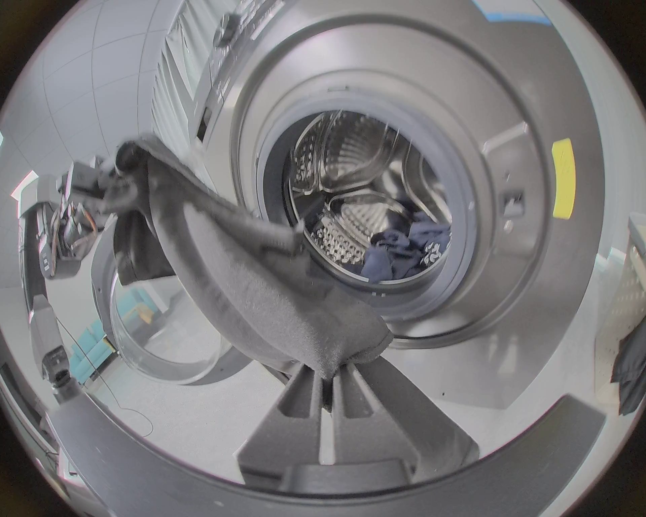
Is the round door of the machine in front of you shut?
No, it's open.
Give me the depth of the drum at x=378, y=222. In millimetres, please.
Approximately 523 millimetres.
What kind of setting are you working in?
You are in an indoor room with a pale floor, in front of a laundry machine.
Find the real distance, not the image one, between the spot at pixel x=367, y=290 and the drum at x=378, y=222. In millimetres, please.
Approximately 267 millimetres.
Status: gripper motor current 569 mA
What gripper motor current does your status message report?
569 mA
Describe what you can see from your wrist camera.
A gripper holds a grey cloth in front of an open front-loading washing machine with some dark blue fabric inside, while another robot arm on the left also holds the cloth.
